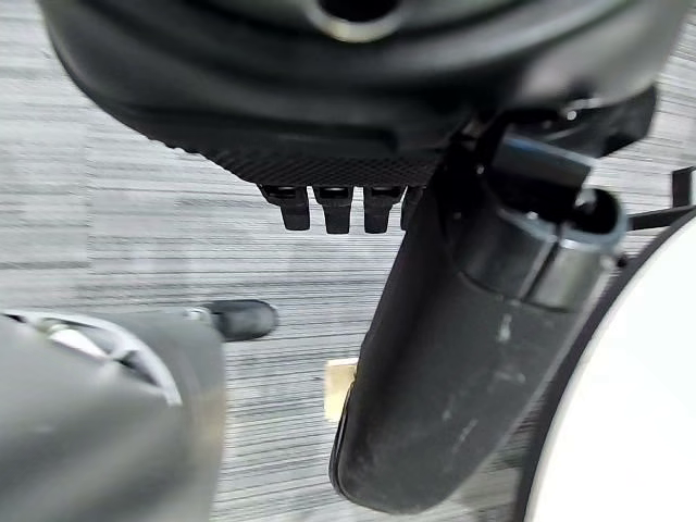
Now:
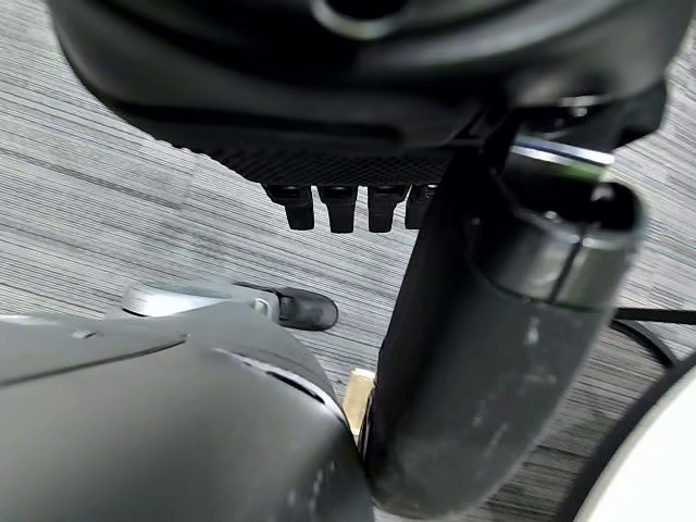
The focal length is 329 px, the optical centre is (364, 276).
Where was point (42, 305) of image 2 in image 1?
out of view
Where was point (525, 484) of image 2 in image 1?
hidden
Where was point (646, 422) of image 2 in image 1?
[584, 360]
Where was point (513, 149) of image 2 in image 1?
moved
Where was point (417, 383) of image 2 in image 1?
on the gripper
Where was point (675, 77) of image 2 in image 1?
out of view
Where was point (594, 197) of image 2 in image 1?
on the gripper
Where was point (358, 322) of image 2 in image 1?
[318, 318]
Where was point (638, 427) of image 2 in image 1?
[578, 367]
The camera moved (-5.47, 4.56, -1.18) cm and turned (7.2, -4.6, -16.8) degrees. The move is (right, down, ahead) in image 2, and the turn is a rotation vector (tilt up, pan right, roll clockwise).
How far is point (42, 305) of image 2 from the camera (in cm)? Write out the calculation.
Same point in image 1: out of view, so can't triangulate
Depth by eye: about 52.3 cm
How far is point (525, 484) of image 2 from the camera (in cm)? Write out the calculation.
Same point in image 1: hidden, so can't triangulate
Depth by eye: about 65.4 cm
